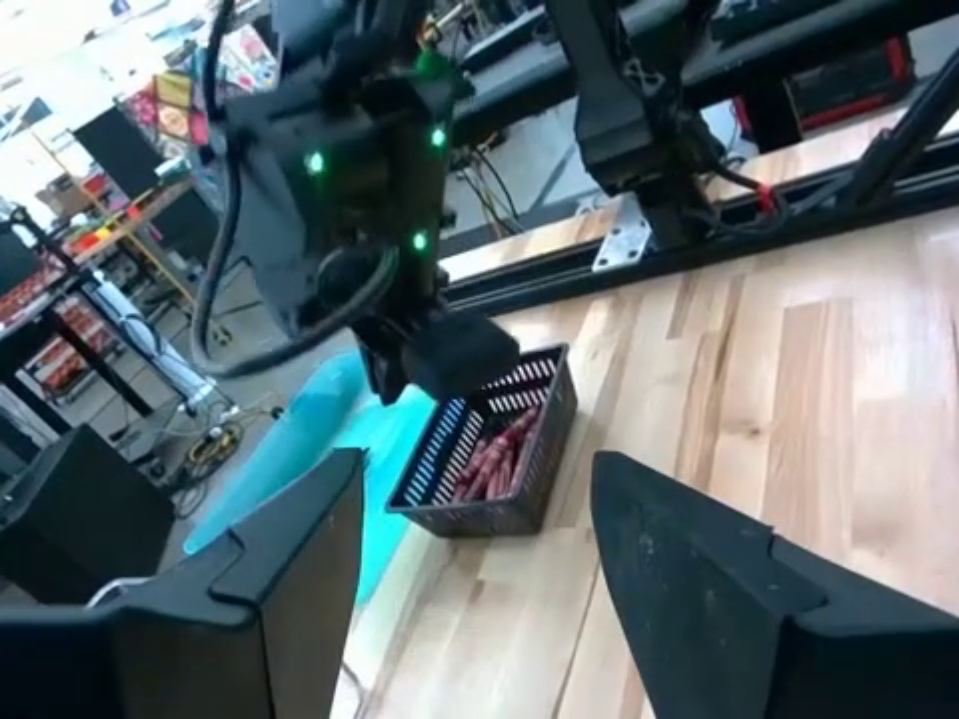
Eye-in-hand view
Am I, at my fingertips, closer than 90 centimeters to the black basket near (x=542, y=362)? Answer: Yes
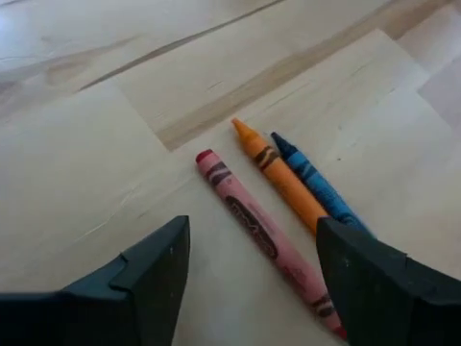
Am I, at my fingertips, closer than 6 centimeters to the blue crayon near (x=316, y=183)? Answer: Yes
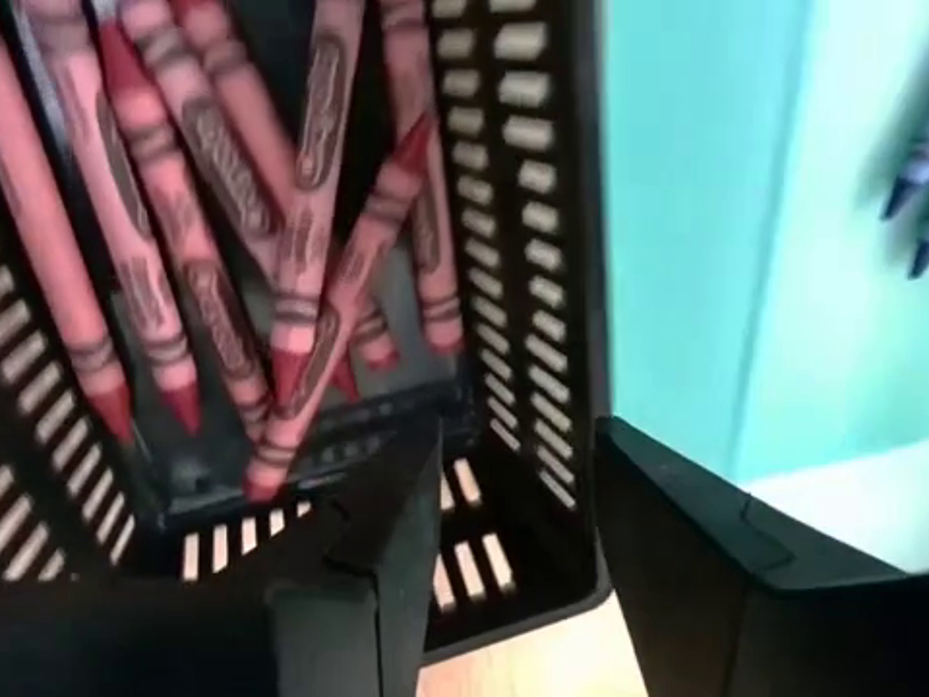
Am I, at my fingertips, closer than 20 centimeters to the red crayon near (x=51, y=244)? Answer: Yes
